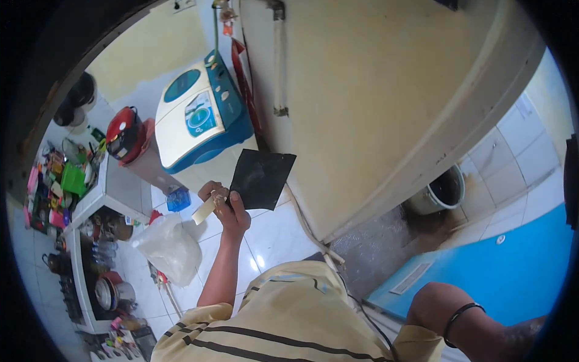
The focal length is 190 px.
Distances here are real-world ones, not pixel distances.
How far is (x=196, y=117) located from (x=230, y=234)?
615 mm

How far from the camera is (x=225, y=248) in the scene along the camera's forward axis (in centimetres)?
36.7

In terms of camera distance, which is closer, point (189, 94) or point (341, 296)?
point (341, 296)

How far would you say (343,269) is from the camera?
4.251 feet

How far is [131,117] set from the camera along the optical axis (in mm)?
821

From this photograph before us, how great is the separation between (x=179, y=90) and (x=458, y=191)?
2154 millimetres

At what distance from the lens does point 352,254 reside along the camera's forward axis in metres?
1.342

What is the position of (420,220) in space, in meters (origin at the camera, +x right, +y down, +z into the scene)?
(1.210, 0.370, 1.408)

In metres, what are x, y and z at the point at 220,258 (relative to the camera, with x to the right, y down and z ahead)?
(-0.148, 0.165, 0.360)

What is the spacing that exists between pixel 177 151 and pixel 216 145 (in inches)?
7.23

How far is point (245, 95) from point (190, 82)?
0.344 metres

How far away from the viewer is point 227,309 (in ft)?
0.951

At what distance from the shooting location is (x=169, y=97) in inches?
34.01

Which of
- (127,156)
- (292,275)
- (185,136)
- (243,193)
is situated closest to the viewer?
(243,193)

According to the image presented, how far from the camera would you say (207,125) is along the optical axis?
70.7 centimetres

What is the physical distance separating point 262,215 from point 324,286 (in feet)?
3.071

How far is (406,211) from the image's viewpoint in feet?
4.816

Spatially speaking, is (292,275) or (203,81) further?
(203,81)

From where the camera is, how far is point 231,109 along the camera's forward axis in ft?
2.307

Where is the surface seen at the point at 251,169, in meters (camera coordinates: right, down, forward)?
(-0.068, -0.020, 0.330)

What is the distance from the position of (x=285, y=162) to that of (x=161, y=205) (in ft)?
5.184

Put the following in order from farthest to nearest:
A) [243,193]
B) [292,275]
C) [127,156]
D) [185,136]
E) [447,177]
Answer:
[447,177]
[127,156]
[185,136]
[292,275]
[243,193]
